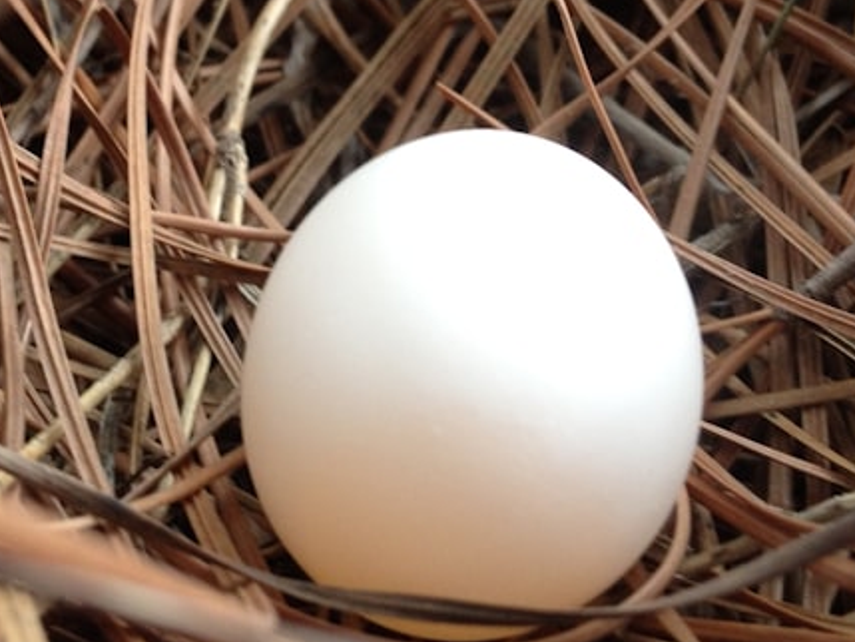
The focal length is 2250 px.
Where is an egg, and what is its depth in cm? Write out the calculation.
Pixel: (475, 377)
Edges: (411, 633), (535, 138)
Size in the image = √((535 - 411)² + (633 - 138)²) = 510 px
True size ≈ 2.7 cm
Distance from the camera = focal length · true size / size in the image = 2250 · 2.7 / 510 = 11.9 cm
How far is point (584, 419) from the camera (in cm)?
11.7
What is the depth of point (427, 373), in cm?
11.7
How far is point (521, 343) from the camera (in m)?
0.12
